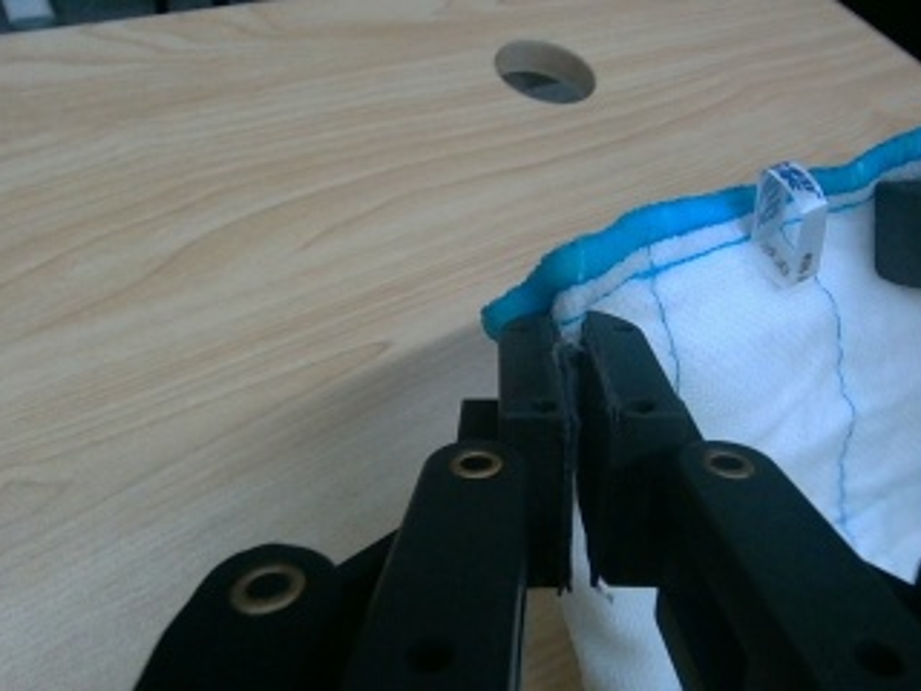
how long the small white label at pixel x=792, y=205 is (centimetres)? Roughly is fine. Spell it out.
Two centimetres.
Which of these is closer to the viewer: the cloth at pixel x=844, y=369 or the small white label at pixel x=792, y=205?
The small white label.
